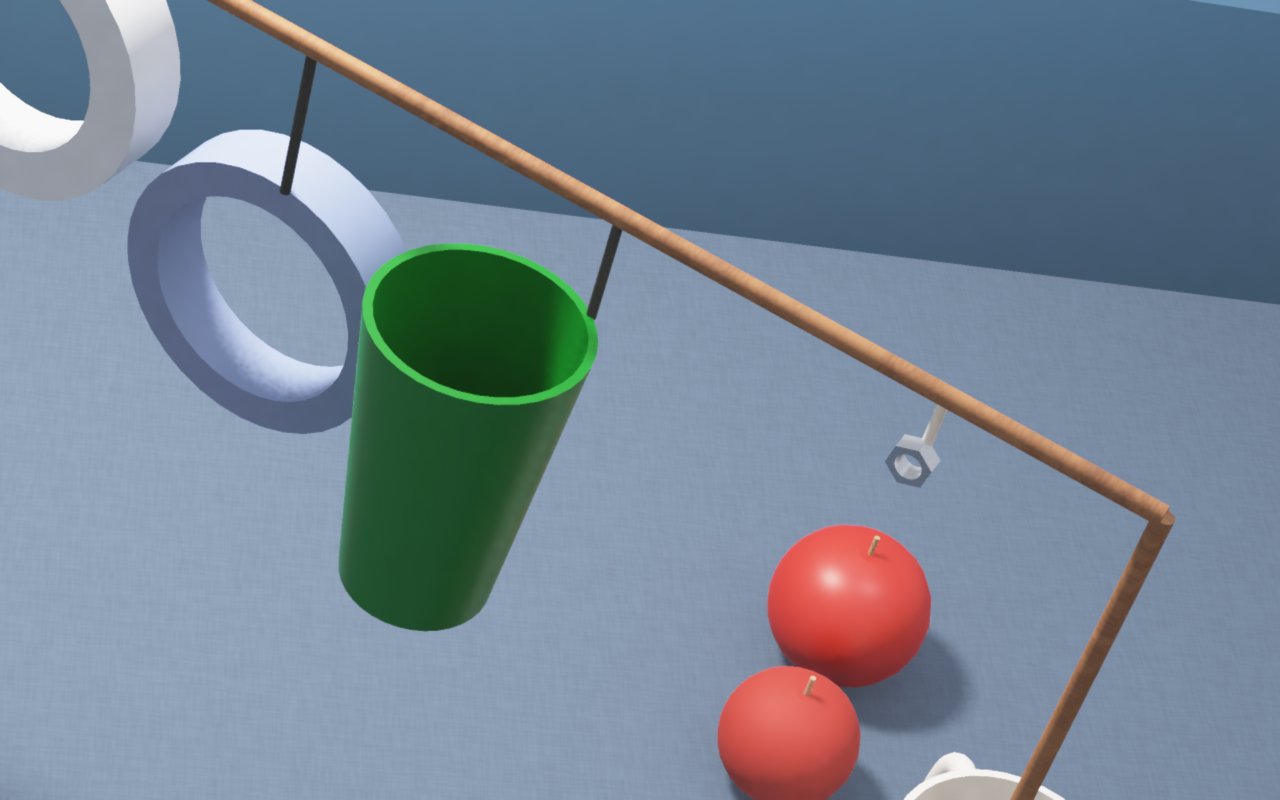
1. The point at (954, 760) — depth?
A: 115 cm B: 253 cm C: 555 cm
A
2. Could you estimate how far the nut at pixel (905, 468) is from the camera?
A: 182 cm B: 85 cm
B
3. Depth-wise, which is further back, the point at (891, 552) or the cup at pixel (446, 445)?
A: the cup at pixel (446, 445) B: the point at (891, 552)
B
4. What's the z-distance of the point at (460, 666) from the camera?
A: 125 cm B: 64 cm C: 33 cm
A
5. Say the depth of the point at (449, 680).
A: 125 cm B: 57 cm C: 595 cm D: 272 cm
A
